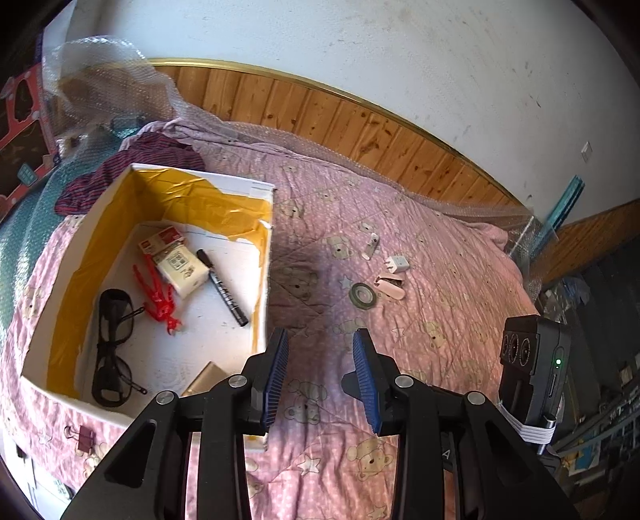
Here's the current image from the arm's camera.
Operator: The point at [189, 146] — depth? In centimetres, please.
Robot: 45.2cm
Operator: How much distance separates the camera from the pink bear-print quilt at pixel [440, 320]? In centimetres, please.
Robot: 45.6cm
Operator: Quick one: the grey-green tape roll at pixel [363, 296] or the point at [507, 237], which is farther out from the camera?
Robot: the point at [507, 237]
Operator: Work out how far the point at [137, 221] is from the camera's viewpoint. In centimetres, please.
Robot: 31.5cm
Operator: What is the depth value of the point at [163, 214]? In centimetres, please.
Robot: 32.3cm
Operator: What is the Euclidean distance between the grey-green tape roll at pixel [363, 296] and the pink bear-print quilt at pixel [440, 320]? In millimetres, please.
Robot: 184mm
